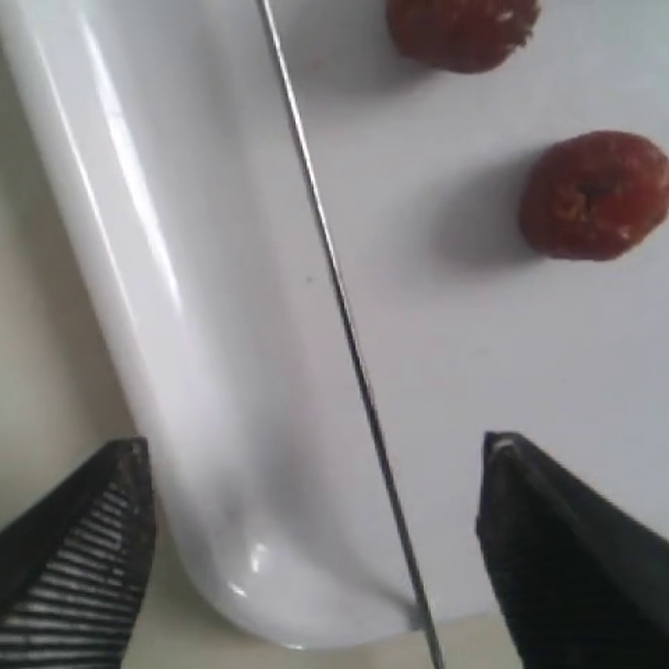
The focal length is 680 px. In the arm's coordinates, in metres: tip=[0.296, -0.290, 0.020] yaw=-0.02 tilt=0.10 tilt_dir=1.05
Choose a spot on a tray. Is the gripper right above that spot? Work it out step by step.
Tray: pixel (622, 363)
Where the gripper would land: (308, 411)
Error right in the image ≈ 0.068 m
Error up in the image ≈ 0.010 m
Image right, in the arm's axes = (cos(yaw), sin(yaw)) = (cos(-0.02), sin(-0.02)) = (1.000, -0.020)
Image up, in the arm's axes = (-sin(yaw), cos(yaw)) = (0.020, 1.000)
Move = error right × image right + error up × image up = 0.068 × (1.000, -0.020) + 0.010 × (0.020, 1.000) = (0.068, 0.009) m
Target = tip + move = (0.296, -0.290) + (0.068, 0.009) = (0.364, -0.281) m
Length of the move = √(0.068² + 0.009²) = 0.069 m
Lined up (within 0.02 m)? 0.069 ≥ 0.02, so no
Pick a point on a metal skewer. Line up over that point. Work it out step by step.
Metal skewer: pixel (297, 126)
Where the gripper would land: (308, 411)
Error right in the image ≈ -0.002 m
Error up in the image ≈ 0.060 m
Image right, in the arm's axes = (cos(yaw), sin(yaw)) = (cos(-0.02), sin(-0.02)) = (1.000, -0.020)
Image up, in the arm's axes = (-sin(yaw), cos(yaw)) = (0.020, 1.000)
Move = error right × image right + error up × image up = -0.002 × (1.000, -0.020) + 0.060 × (0.020, 1.000) = (-0.001, 0.060) m
Target = tip + move = (0.296, -0.290) + (-0.001, 0.060) = (0.295, -0.230) m
Length of the move = √((-0.001)² + 0.060²) = 0.060 m
Lined up already (within 0.02 m)? 0.060 ≥ 0.02, so no
